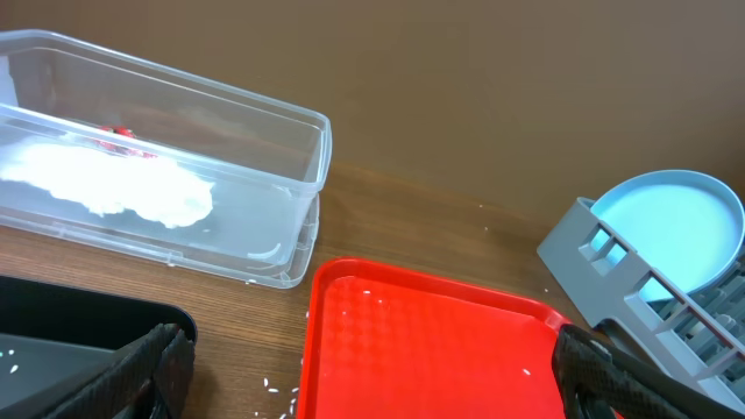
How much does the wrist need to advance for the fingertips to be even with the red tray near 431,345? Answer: 18.2 centimeters
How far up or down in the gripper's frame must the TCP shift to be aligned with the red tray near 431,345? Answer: 18.7 centimeters down
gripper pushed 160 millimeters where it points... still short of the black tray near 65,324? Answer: no
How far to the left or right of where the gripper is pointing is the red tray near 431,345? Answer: 5.3 centimeters to the right
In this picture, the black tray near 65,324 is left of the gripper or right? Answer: left
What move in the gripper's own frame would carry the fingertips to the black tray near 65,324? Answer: 19.4 centimeters to the left, 9.6 centimeters down and 10.9 centimeters forward
